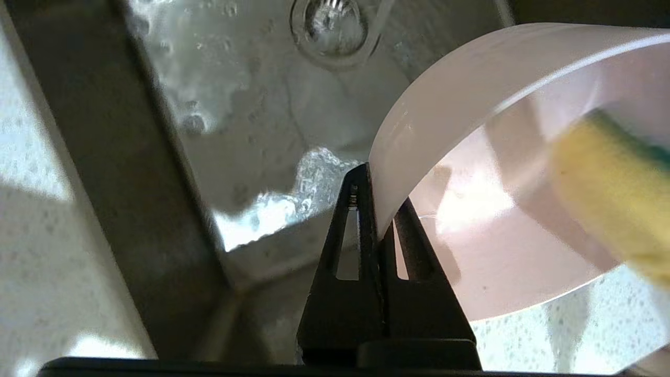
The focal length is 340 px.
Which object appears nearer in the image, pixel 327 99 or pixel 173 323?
pixel 173 323

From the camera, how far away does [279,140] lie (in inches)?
16.85

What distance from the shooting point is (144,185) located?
0.934 ft

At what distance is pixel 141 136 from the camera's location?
320 millimetres

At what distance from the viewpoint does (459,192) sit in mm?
182

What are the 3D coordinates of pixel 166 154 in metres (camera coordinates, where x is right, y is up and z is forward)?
(-0.184, 0.042, 0.370)

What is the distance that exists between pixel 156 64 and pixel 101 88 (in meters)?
0.148

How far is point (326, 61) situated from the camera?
0.441 meters

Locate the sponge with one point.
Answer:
(612,209)

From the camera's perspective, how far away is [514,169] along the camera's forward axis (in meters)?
0.177

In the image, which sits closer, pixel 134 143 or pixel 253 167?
pixel 134 143

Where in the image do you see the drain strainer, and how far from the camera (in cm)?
(335, 25), 44.3 cm

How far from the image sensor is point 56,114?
19.9cm

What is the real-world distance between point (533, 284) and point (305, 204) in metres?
0.296

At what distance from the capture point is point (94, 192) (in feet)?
0.681

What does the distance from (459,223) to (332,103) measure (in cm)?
29.5

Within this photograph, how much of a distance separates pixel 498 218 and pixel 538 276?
1.38 inches

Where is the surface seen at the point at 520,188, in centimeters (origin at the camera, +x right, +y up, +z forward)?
(10.0, 0.3, 18.2)

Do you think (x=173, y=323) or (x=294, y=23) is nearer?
(x=173, y=323)
